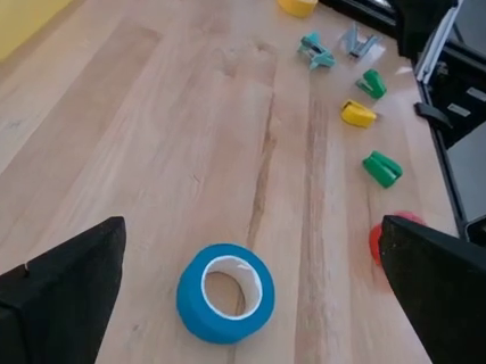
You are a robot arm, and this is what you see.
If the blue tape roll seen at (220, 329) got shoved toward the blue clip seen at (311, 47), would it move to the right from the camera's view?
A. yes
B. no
A
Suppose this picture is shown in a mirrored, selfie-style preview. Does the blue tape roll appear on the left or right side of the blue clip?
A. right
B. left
A
